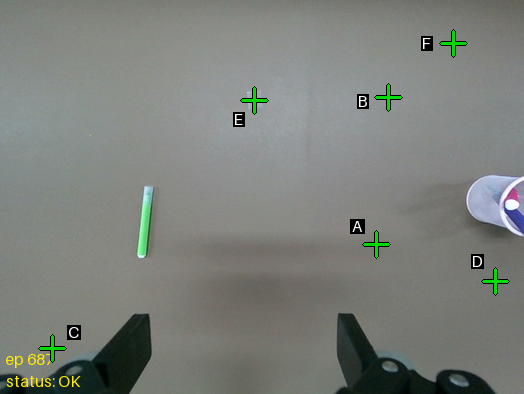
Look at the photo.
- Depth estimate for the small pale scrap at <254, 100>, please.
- About 54.5cm.
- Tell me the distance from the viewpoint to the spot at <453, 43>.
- The spot at <453, 43> sits about 51.7cm away.
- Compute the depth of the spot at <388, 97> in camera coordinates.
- It's 53.2cm away.
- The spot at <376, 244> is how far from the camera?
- Close to 55.9cm.
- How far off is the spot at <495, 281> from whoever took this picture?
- 55.4cm or so.
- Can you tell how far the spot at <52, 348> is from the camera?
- The spot at <52, 348> sits about 61.8cm away.
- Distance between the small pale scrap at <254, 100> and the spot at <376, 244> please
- Around 33.1cm, point to point.
